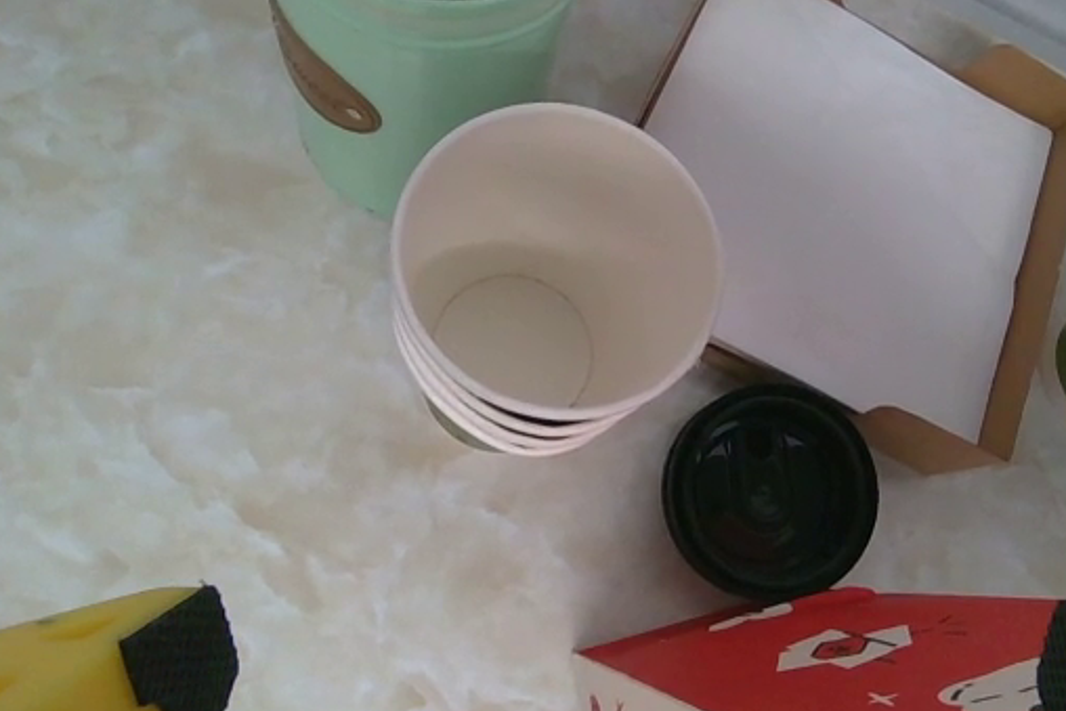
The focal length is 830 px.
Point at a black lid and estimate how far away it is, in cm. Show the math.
Location: (766, 475)
Endpoints: (664, 492), (876, 492)
Apparent size = 876 − 664 = 212 px
Actual size ≈ 9.2 cm
Distance from the camera = focal length × actual size / apparent size = 830 × 9.2 / 212 = 36.0 cm
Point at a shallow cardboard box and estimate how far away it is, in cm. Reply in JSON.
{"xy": [1010, 76], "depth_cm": 43.2}
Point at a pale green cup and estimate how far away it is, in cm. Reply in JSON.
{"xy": [389, 70], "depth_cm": 25.7}
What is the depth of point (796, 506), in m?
0.36
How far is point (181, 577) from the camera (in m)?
0.31
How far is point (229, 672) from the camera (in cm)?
9.7
